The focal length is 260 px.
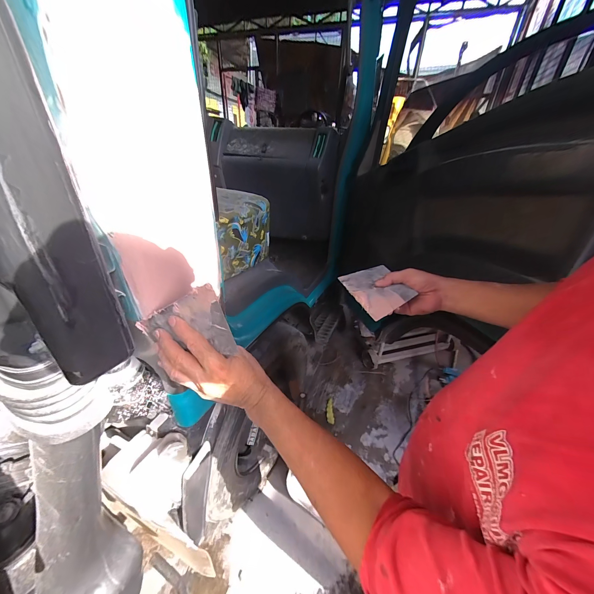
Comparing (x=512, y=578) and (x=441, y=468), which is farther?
(x=441, y=468)

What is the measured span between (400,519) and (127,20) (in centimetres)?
60.0

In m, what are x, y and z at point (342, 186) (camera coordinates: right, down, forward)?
(0.238, -0.574, 1.348)

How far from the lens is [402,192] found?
3.038 feet

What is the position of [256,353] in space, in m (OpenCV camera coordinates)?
(-0.145, 0.203, 0.936)

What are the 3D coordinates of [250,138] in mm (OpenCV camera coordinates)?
(-268, -916, 1502)

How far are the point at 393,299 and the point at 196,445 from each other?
601 mm

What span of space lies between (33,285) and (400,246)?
103.2cm

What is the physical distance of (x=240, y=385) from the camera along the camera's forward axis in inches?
13.62

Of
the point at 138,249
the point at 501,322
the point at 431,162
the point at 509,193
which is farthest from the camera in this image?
the point at 431,162

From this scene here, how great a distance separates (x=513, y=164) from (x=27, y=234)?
33.11 inches

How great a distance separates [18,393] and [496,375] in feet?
1.998

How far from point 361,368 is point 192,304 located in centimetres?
178.7

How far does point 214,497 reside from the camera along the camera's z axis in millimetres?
844

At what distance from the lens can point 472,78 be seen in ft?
2.442

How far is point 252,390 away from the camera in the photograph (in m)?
0.355

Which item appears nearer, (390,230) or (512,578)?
(512,578)

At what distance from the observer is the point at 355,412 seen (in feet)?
5.324

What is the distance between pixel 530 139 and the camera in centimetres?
57.9

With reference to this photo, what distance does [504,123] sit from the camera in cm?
62.1

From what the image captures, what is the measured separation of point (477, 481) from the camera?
23.3cm

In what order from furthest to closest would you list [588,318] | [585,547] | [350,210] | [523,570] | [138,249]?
[350,210] → [138,249] → [588,318] → [523,570] → [585,547]

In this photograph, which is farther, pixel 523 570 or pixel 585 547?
pixel 523 570
